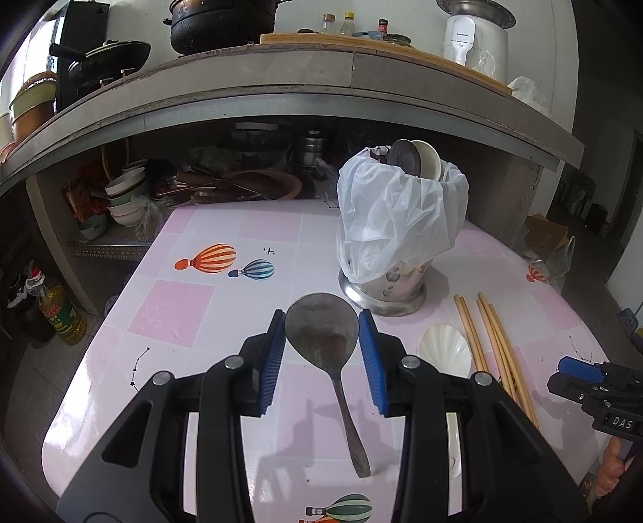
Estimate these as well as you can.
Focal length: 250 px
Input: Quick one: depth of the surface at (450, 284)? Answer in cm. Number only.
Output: 32.7
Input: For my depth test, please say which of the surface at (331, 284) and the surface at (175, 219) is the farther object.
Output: surface at (175, 219)
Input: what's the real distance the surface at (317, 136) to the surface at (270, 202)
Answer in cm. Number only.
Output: 41.0
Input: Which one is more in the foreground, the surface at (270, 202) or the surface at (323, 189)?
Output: surface at (270, 202)
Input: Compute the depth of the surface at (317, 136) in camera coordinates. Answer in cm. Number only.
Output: 73.6
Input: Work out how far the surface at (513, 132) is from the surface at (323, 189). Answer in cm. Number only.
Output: 46.9
